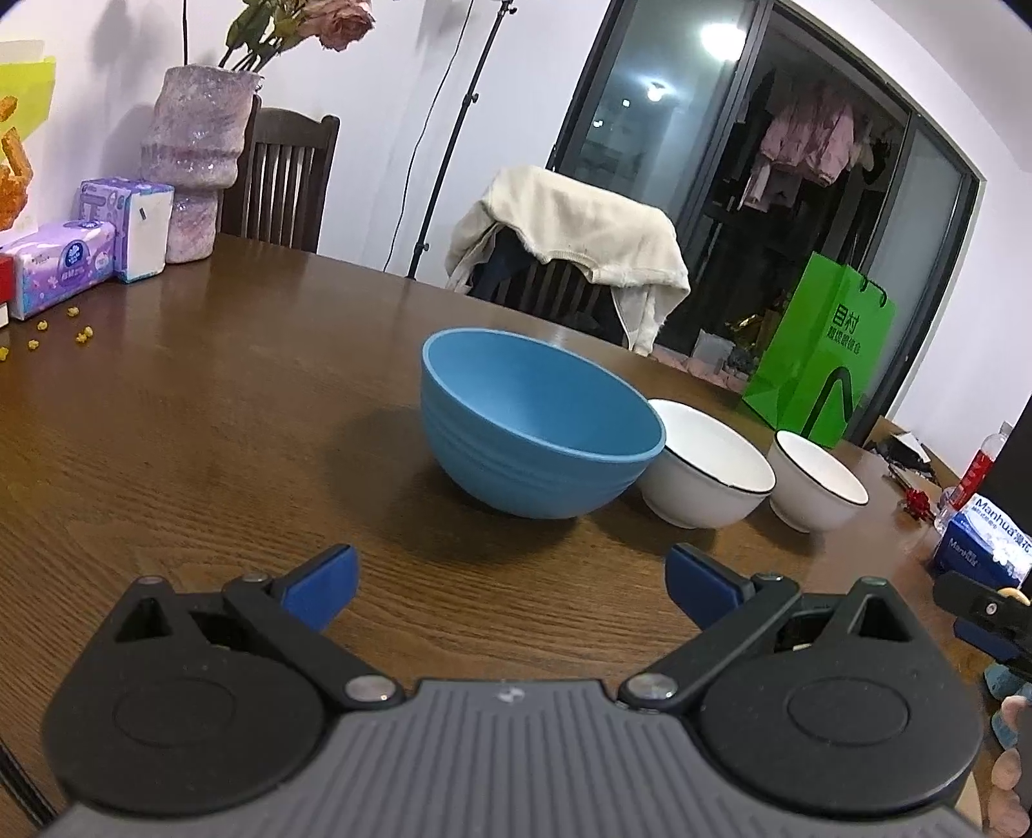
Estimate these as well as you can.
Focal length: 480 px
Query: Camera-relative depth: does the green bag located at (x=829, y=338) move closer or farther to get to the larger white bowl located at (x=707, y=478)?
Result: closer
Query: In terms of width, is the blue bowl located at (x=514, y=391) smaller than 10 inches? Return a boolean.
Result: true
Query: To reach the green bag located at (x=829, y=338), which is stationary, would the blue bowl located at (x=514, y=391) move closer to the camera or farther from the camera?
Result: farther
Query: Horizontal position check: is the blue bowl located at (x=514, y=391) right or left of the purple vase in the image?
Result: right
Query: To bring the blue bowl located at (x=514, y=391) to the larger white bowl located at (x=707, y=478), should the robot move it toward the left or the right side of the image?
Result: right
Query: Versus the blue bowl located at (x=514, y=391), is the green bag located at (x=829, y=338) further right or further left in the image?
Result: right
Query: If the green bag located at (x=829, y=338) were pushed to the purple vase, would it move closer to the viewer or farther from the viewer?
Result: closer
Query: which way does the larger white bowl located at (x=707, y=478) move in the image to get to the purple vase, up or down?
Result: up
